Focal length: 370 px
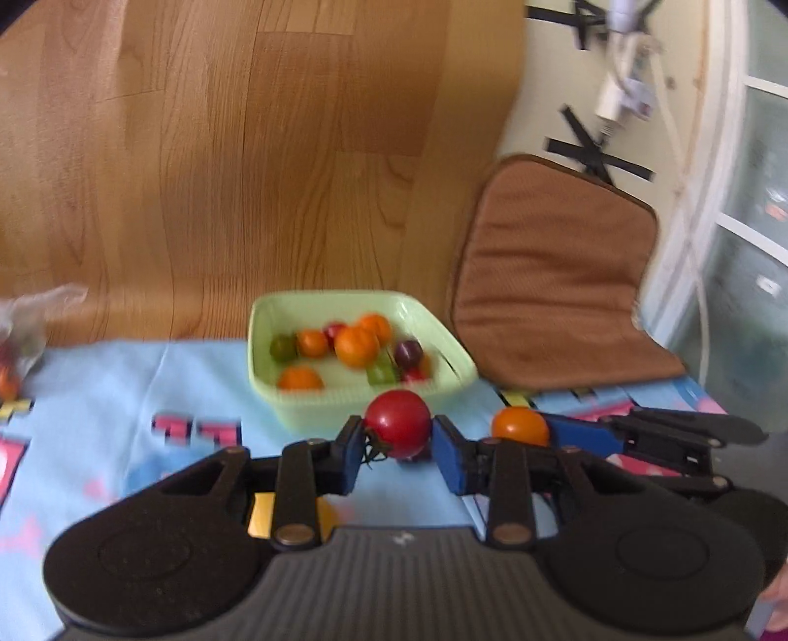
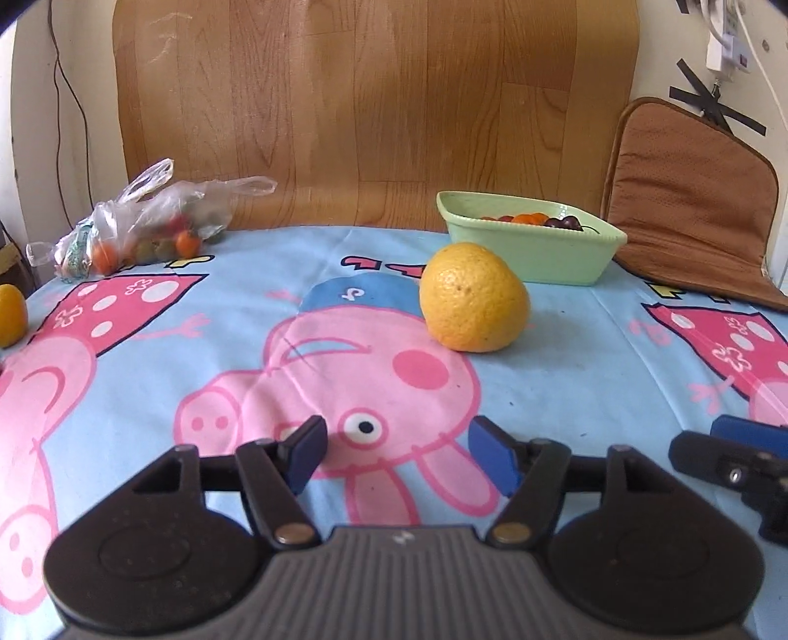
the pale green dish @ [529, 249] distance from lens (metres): 0.276
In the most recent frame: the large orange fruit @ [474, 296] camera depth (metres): 0.181
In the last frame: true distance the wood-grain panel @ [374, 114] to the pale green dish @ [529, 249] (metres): 0.270
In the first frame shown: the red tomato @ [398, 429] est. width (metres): 0.024
